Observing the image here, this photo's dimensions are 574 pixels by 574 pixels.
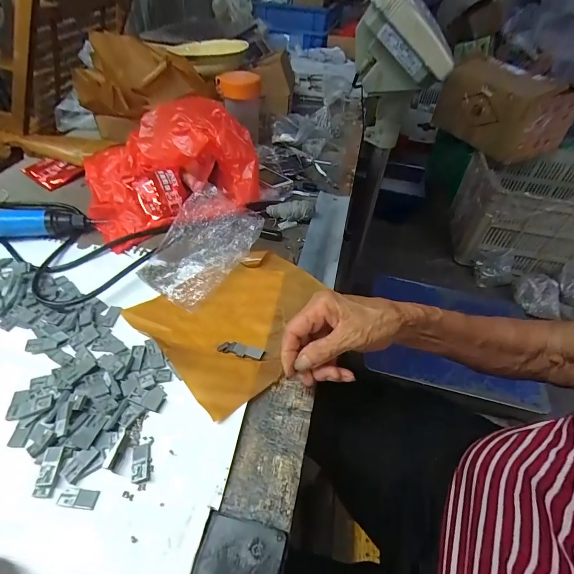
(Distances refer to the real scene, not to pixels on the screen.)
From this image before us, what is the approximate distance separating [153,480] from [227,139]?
0.431 m

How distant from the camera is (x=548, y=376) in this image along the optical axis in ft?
1.154

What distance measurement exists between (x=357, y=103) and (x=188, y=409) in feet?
2.912

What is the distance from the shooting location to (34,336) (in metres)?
0.361

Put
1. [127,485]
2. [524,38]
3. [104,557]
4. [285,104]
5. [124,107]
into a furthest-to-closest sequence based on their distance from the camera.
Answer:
[524,38] → [285,104] → [124,107] → [127,485] → [104,557]

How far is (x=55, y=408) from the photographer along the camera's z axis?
0.992 ft

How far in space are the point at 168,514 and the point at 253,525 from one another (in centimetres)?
6.7

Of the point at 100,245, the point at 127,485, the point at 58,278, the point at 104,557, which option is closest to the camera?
the point at 104,557

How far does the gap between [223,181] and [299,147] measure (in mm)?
247

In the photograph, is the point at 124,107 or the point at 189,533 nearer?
the point at 189,533

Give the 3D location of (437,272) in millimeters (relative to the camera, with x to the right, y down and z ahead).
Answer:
(739, -69, 1660)

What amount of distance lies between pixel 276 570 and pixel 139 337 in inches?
9.67

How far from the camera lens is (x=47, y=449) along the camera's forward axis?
280 millimetres

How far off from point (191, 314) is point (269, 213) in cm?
21.8

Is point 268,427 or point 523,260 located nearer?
point 268,427

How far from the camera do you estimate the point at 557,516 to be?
0.214m

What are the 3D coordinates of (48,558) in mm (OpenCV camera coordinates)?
(-170, 193, 240)

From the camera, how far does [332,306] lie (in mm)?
292

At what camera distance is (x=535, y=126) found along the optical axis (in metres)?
1.210

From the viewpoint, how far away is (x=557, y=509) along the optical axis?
0.217 m

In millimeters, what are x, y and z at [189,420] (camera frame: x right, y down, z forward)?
(-85, 118, 297)

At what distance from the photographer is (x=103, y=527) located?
0.253 meters
